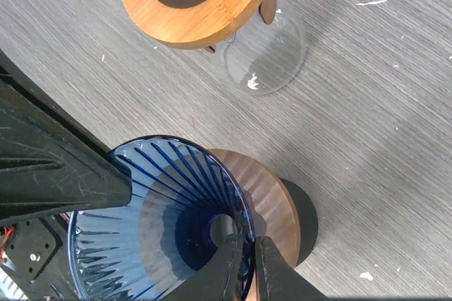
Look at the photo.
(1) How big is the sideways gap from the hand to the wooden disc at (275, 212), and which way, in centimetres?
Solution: Around 1.4 cm to the right.
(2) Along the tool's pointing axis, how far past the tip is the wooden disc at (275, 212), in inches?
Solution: About 1.4 in, forward only.
